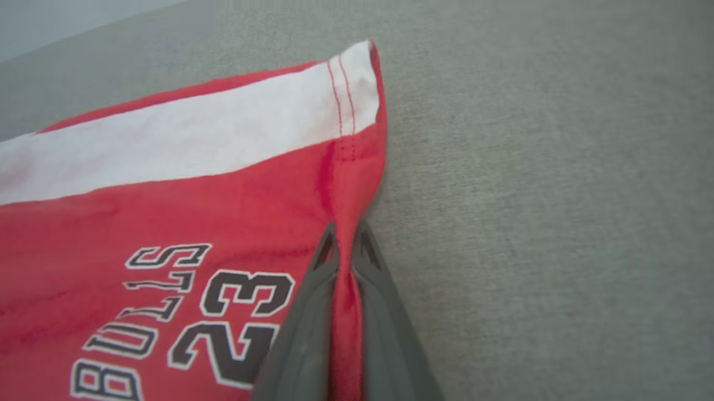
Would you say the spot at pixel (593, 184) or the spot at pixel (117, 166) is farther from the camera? the spot at pixel (117, 166)
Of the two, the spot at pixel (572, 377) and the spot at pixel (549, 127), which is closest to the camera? the spot at pixel (572, 377)
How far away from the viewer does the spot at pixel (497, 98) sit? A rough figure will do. about 0.13 meters
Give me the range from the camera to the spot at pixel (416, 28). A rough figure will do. about 0.16 meters
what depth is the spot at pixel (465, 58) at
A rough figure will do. about 0.14 meters
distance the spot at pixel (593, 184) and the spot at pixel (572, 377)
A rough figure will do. about 0.07 meters
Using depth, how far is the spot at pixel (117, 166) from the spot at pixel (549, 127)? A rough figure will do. about 0.21 meters
